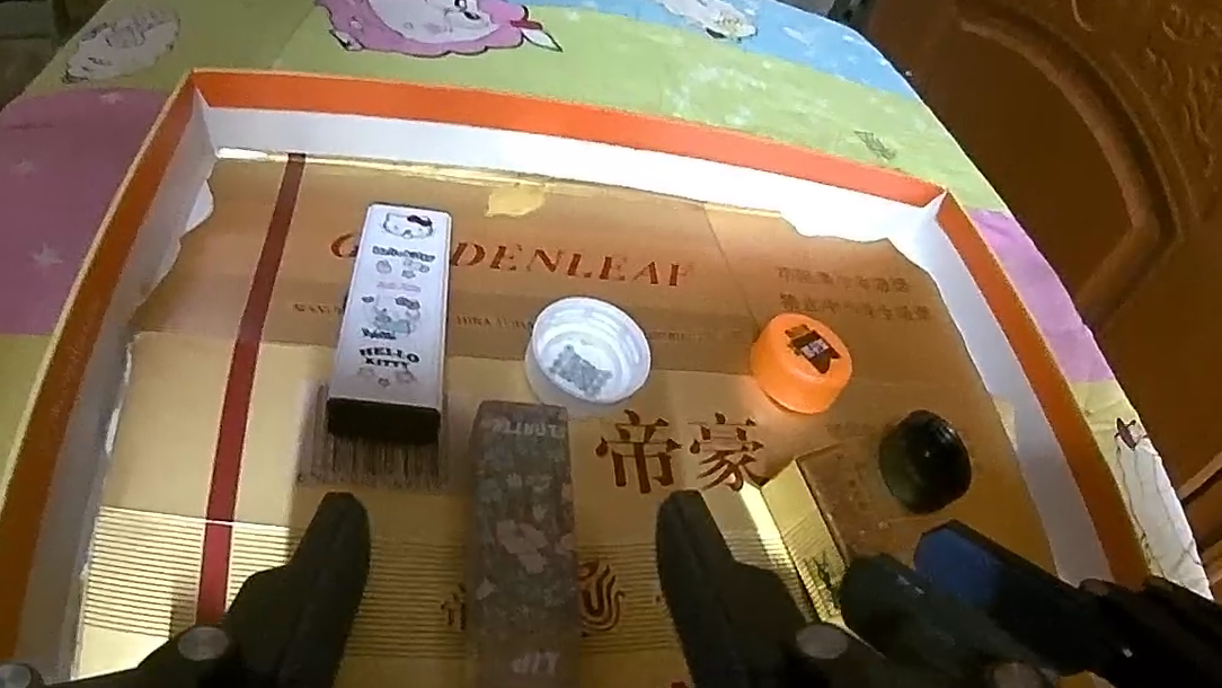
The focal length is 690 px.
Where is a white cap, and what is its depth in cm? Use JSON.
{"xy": [589, 355], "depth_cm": 16.8}
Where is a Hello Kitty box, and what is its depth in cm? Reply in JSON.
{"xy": [393, 319], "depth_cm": 16.1}
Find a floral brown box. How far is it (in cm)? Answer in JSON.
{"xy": [523, 590], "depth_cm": 12.1}
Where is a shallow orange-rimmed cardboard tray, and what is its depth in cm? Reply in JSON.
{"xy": [560, 117], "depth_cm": 22.2}
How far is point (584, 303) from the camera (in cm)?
17.6
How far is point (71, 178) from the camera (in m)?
0.195
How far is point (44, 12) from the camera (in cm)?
132.6
